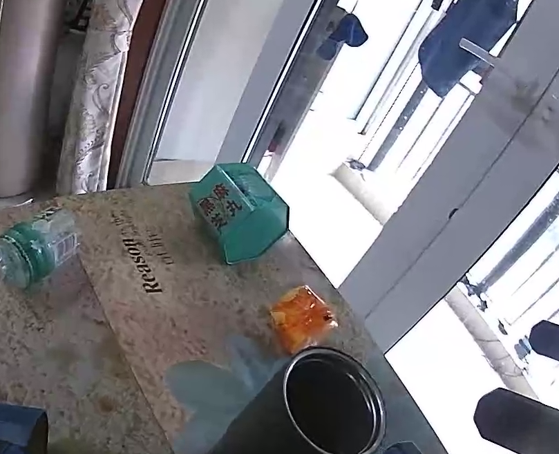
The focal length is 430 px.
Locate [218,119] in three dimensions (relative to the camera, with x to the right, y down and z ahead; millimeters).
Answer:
(-257, -483, 1842)

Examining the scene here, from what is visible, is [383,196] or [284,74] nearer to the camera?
[284,74]

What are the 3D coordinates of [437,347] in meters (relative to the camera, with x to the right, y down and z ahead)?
(0.797, 0.552, 1.949)

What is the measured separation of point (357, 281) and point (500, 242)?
5.551 feet

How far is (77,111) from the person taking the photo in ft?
4.412

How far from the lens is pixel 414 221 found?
803mm

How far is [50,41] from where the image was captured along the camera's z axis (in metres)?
1.218

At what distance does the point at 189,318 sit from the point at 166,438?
0.148 metres

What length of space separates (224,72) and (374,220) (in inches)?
52.34

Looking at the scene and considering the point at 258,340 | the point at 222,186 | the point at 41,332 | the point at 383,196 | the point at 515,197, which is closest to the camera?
the point at 41,332

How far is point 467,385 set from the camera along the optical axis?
1.859 meters

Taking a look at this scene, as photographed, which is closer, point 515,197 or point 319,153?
point 515,197

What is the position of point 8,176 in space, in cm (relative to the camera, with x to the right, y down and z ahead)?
(-100.3, -24.3, 137.6)

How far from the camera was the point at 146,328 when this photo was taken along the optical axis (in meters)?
0.421

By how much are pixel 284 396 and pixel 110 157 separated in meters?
1.616

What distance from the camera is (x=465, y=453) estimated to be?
1.531m

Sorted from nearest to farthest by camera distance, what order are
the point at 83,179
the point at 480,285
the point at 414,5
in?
the point at 83,179, the point at 414,5, the point at 480,285

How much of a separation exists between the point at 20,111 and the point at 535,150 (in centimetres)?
148.0

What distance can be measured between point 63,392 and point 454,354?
80.23 inches

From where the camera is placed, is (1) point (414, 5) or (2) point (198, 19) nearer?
(2) point (198, 19)

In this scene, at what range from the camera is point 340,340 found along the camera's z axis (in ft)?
1.769

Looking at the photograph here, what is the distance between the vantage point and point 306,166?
2.432 metres

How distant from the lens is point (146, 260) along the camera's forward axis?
19.45 inches
